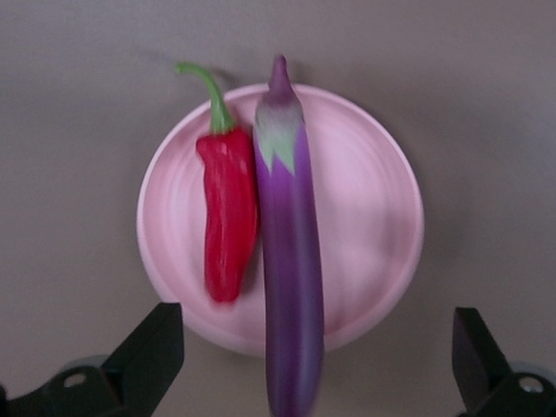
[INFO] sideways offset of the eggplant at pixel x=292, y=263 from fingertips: Left: 1 in.
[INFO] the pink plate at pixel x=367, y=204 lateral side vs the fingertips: Right.
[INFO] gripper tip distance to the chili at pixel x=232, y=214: 6 in.
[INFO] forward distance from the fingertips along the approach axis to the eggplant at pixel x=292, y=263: 5 in.
